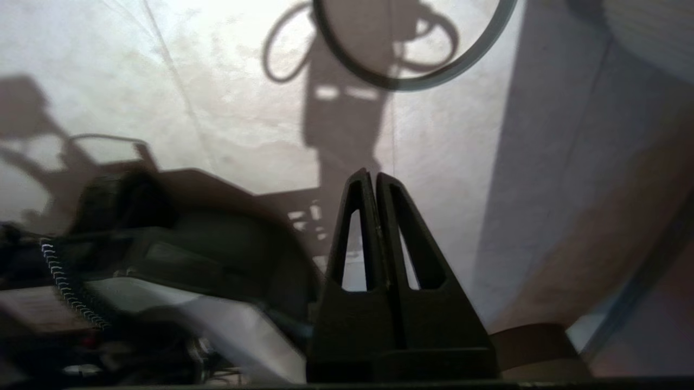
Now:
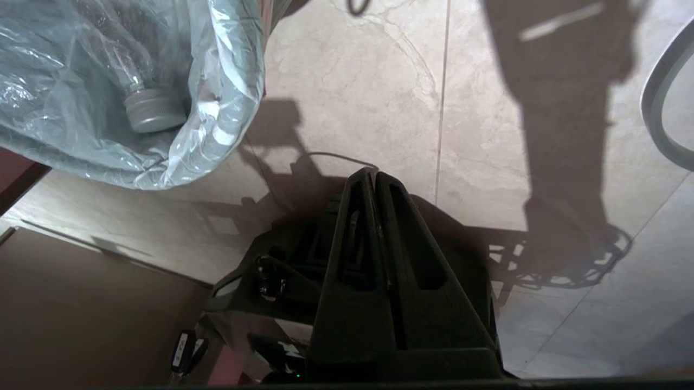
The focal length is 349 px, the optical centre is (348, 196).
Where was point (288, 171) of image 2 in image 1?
[61, 165]
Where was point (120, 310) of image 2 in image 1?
out of view
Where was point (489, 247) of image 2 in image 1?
[289, 215]
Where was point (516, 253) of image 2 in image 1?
[315, 217]
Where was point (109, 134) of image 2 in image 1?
out of view
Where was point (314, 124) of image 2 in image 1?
[61, 102]
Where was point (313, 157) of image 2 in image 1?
[78, 142]
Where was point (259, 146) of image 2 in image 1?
[14, 139]
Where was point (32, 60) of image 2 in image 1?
out of view
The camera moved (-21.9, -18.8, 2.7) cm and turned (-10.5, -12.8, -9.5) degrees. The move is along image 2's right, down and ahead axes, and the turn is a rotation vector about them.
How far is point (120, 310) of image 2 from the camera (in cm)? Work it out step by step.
Same point in image 1: out of view, so can't triangulate
Depth by eye ≈ 109.1 cm
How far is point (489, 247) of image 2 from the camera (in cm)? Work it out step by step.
Same point in image 1: (289, 215)
Lens distortion: small
Without the rotation = (289, 215) rotated by (10.5, 12.8, 9.5) degrees = (370, 147)
Disparity in x = 370 − 489 = -119 px
Pixels from centre = 370 − 348 = 22 px
Depth = (focal length × move right − pixels from centre × move ahead) ÷ disparity = (349 × (-21.9) − 22 × 2.7) ÷ (-119) = (-7643.1 − 59.4) ÷ (-119) = -7702.5 ÷ (-119) = 64.7 cm
